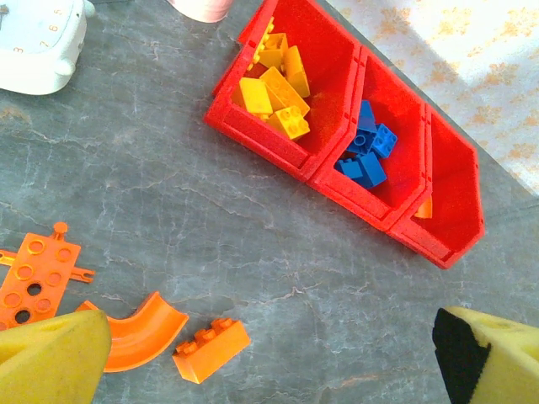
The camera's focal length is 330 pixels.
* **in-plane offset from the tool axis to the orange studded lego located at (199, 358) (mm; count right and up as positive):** -48, -123
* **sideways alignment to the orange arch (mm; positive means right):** -88
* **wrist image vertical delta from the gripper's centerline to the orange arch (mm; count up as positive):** -109
